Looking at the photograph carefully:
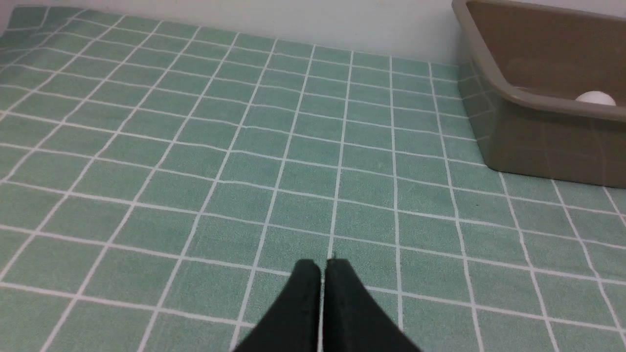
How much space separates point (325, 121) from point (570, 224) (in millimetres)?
232

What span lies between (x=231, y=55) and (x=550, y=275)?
0.384 m

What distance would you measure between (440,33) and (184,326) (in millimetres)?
454

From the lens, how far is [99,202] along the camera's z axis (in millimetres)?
309

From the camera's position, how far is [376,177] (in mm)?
378

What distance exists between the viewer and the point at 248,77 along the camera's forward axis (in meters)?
0.473

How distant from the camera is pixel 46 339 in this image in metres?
0.232

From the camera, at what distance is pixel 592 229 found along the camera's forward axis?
1.221ft

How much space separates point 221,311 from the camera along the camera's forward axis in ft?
0.856

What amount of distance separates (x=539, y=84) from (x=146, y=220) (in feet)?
1.485

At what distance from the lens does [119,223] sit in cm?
29.7

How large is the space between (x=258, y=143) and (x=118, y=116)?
0.124 meters

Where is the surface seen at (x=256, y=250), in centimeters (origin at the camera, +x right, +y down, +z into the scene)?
(-4.0, 4.7, 29.9)

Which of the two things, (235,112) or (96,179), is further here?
(235,112)

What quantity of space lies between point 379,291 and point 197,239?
126 mm

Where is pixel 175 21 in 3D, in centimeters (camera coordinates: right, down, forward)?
(-17.4, -19.9, 55.2)

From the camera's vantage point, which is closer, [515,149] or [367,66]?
[515,149]

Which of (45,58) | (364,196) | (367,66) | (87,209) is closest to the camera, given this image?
(87,209)

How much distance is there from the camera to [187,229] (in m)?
0.303

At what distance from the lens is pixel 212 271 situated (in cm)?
28.1

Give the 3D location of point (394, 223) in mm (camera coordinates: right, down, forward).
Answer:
(61, 32, 339)

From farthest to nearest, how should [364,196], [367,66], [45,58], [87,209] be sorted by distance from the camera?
[367,66], [45,58], [364,196], [87,209]
